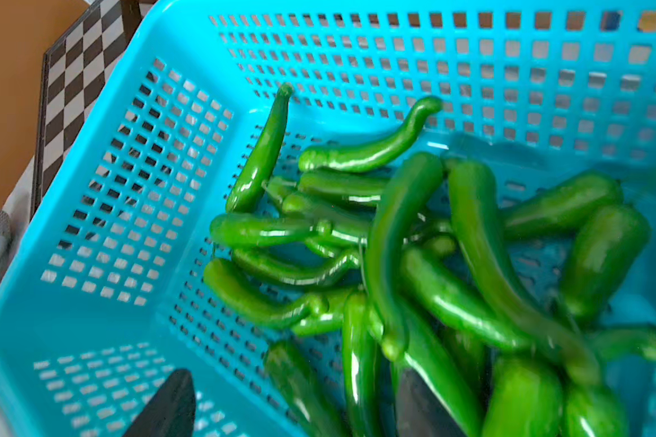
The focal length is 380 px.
Compared with the fingertips, the teal basket at x=622, y=58 sits off to the side by 127 mm right.
Distance from the claw tips to the pepper at x=295, y=380 is estimated at 129 mm.
To be aimed dead at the teal basket at x=622, y=58, I should move in my camera view up.
Along the tool axis, the teal basket at x=622, y=58 sits beyond the tool tip by 89 mm.
